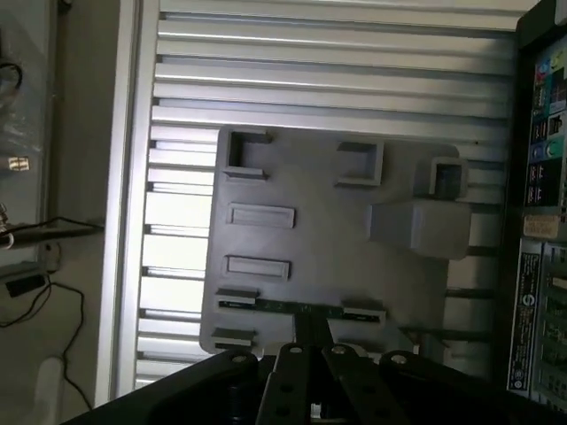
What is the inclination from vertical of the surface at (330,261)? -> 88°
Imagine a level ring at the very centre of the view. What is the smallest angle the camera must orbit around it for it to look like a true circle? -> 2°
